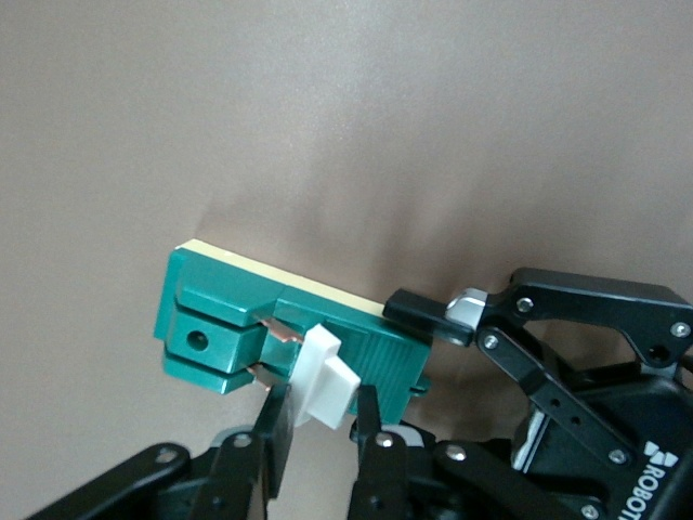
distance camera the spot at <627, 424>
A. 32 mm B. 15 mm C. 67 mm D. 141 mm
D
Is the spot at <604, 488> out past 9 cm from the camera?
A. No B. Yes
B
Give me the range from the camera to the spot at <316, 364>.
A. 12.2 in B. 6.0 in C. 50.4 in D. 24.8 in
B
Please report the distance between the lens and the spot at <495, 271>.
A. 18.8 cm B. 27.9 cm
A
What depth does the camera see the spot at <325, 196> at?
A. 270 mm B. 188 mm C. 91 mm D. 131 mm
B
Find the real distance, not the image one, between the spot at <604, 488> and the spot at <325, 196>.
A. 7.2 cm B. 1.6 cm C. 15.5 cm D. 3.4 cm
C
